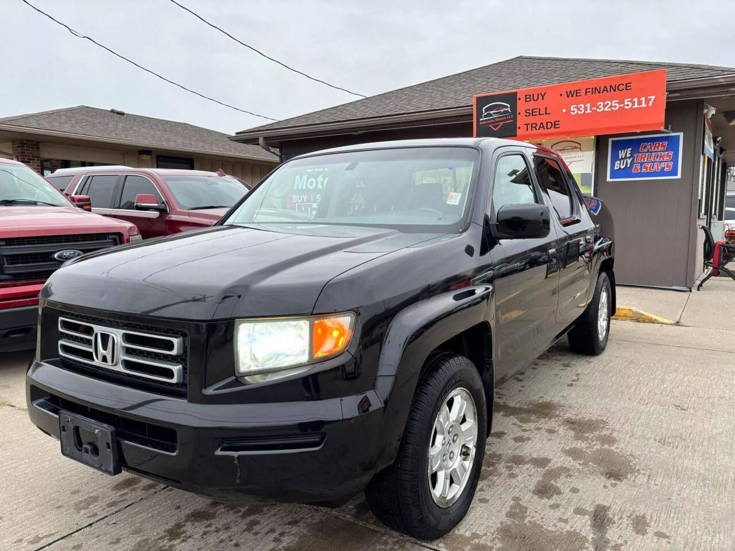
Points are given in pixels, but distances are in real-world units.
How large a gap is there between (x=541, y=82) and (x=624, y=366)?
6.79 m

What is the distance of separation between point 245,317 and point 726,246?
9069 millimetres

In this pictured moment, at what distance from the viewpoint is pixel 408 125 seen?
10.8 meters

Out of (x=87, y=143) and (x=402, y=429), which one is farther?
(x=87, y=143)

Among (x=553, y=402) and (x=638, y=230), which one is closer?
(x=553, y=402)

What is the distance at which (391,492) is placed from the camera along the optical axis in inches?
85.0

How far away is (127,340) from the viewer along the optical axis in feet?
6.88

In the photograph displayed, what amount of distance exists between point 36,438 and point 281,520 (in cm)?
186

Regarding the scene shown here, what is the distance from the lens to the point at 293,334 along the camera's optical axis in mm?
1925

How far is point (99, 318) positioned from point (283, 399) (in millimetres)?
851

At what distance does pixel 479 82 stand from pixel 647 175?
4.20 m

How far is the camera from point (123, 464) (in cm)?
204

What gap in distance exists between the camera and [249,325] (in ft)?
6.31

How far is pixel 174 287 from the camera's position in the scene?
6.67ft

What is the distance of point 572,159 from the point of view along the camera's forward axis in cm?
950

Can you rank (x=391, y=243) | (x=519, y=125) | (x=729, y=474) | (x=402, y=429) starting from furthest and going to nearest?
1. (x=519, y=125)
2. (x=729, y=474)
3. (x=391, y=243)
4. (x=402, y=429)

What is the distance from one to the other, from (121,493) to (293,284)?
1.69 m

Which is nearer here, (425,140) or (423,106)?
(425,140)

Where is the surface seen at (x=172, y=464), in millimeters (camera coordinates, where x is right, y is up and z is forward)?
(-657, -638, 1897)

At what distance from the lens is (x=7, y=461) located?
3.16 m

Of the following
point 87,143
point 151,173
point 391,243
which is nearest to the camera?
point 391,243

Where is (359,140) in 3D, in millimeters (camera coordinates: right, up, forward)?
(-178, 2895, 12047)

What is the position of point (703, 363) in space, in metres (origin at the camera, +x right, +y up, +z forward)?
(3.00, -0.78, 5.03)
